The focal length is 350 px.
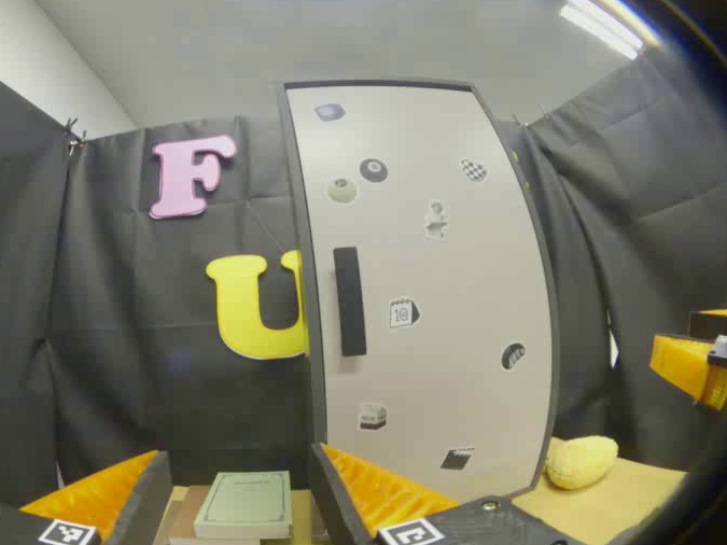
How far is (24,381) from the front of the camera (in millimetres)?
538

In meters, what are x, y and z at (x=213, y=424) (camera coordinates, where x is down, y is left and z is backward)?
(0.476, 0.372, -0.780)

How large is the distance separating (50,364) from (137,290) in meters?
0.409

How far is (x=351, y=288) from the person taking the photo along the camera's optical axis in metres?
0.437

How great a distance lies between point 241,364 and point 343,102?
757mm

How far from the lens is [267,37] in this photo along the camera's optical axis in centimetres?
192.8

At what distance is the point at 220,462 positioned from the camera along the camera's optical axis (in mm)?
753

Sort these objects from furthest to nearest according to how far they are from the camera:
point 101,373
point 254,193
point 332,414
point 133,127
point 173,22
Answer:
1. point 133,127
2. point 173,22
3. point 254,193
4. point 101,373
5. point 332,414

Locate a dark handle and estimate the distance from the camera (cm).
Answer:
[348,299], 43.3 cm

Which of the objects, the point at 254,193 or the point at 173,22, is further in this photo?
the point at 173,22

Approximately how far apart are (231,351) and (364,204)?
24.03 inches

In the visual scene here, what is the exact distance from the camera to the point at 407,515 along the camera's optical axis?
0.080 meters

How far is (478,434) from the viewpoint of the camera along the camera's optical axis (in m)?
0.443

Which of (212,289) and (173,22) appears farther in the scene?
(173,22)

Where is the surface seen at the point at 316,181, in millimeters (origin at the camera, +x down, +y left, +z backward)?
(-157, 66, -506)

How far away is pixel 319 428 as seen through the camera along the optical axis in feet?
1.343

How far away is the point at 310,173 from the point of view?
0.509 m

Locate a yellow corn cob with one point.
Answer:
(579, 460)

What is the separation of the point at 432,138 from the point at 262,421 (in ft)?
2.782

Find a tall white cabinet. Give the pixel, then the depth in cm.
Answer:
(430, 287), 49.0 cm
